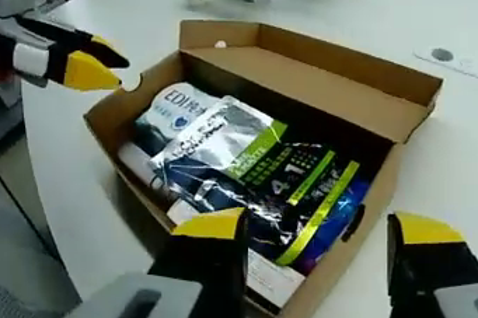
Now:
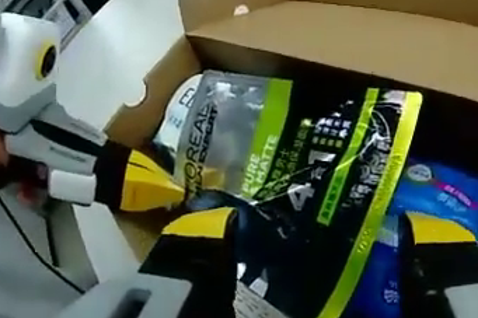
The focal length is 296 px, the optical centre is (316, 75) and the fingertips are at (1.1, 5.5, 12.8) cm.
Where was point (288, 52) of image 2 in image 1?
[251, 79]
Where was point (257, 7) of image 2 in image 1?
[232, 45]
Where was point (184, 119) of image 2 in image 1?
[170, 111]
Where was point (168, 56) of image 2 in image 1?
[163, 62]
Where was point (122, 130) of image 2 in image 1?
[118, 106]
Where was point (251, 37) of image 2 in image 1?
[230, 65]
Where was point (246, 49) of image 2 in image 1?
[221, 71]
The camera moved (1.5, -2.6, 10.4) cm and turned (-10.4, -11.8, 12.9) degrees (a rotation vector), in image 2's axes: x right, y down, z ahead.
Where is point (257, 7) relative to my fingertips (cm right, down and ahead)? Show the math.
In image 1: (232, 45)
Lens distortion: too large to triangulate
Depth by eye ≈ 33.4 cm
Right of the camera ≈ -7.0 cm
Down from the camera ≈ -7.9 cm
Offset = (right, down, depth) − fingertips = (-7.0, -7.9, 33.4) − (1.1, 5.5, 12.8) = (-8.1, -13.4, 20.6) cm
If I closed now, would that point be between the fingertips? no
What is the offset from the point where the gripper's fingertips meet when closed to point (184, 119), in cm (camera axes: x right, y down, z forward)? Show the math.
In image 1: (170, 111)
Lens distortion: too large to triangulate
Depth by eye ≈ 21.9 cm
Right of the camera ≈ -10.6 cm
Down from the camera ≈ 3.6 cm
Offset = (right, down, depth) − fingertips = (-10.6, 3.6, 21.9) − (1.1, 5.5, 12.8) = (-11.7, -1.9, 9.1) cm
If I closed now, would that point be between the fingertips? no
